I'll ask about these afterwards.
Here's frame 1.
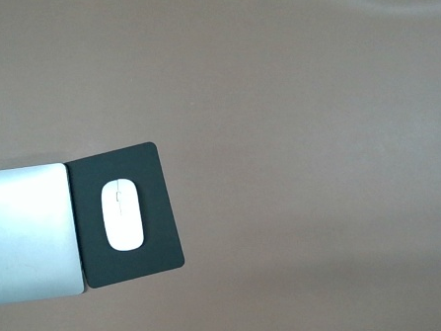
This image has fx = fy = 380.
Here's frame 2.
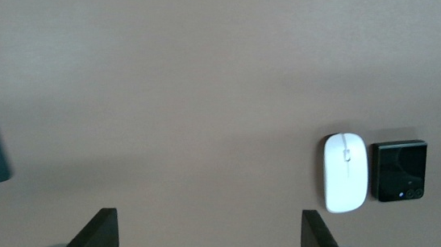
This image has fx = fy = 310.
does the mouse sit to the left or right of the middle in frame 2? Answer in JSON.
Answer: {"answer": "right"}
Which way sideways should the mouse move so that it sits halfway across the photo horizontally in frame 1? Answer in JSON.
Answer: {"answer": "right"}
